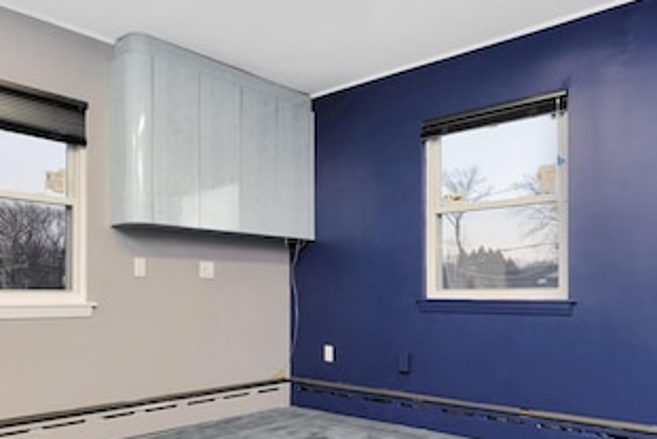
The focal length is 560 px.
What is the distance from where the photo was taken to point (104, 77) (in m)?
3.55

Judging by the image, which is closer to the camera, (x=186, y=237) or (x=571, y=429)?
(x=571, y=429)

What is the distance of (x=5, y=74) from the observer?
3115mm

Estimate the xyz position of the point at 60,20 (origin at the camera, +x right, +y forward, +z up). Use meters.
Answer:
(-1.53, 3.33, 1.11)

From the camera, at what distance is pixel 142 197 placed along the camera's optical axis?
11.0ft

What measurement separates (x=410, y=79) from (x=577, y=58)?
44.1 inches

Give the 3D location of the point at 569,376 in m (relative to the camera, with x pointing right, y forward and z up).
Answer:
(1.36, 3.14, -0.90)

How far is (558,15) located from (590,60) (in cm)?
32

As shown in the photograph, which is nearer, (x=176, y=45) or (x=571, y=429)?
(x=571, y=429)

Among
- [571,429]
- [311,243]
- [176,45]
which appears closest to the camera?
[571,429]

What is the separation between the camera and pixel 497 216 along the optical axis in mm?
3675

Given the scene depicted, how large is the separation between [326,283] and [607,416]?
2166mm

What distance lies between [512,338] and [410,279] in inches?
32.3

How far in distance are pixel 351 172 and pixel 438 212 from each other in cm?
78

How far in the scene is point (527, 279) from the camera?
3.50 meters

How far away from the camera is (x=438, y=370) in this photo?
145 inches

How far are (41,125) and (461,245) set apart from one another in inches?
106

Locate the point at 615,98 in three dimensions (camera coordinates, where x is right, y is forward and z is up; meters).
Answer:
(1.56, 3.20, 0.64)

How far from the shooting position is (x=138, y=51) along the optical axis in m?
3.48

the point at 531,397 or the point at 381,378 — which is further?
the point at 381,378

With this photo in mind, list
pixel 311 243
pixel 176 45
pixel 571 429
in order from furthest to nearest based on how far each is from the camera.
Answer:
pixel 311 243
pixel 176 45
pixel 571 429

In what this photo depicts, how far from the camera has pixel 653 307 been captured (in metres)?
2.94

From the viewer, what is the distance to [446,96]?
389 centimetres
